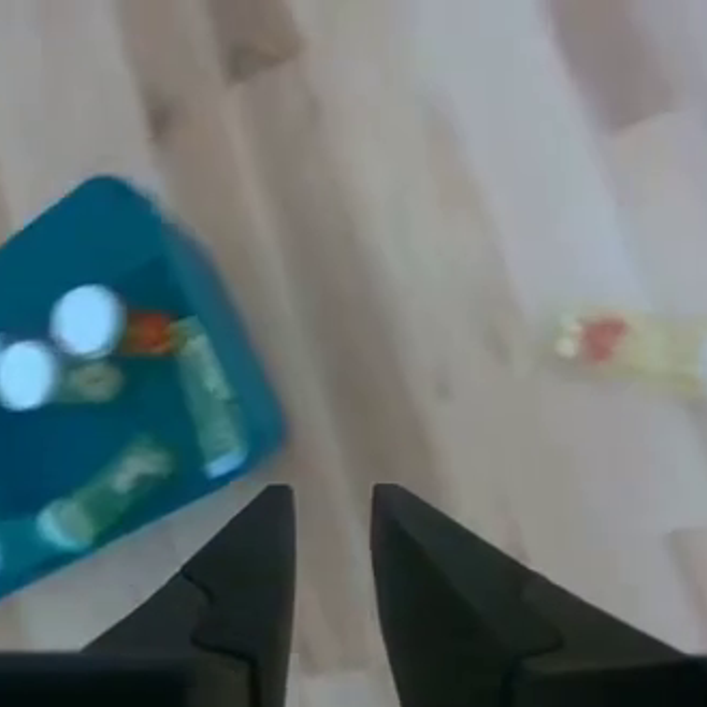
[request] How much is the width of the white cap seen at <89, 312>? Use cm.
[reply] Probably around 2.7 centimeters.
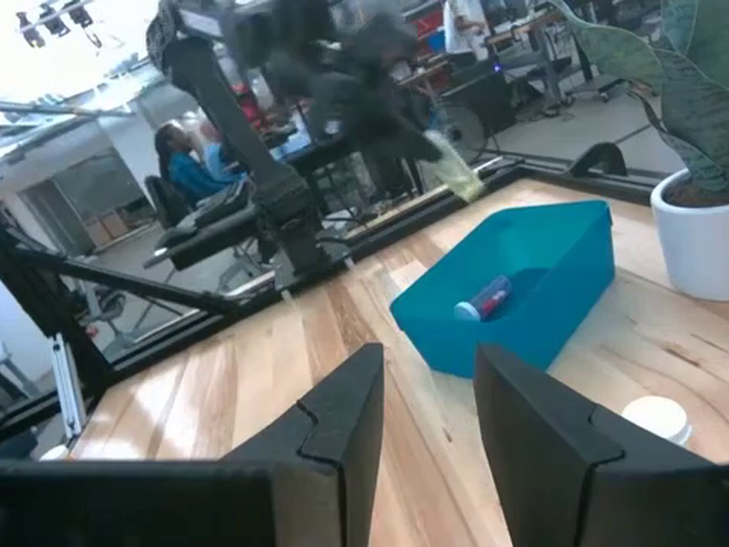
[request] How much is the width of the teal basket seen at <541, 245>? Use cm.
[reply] Probably around 19.2 centimeters.
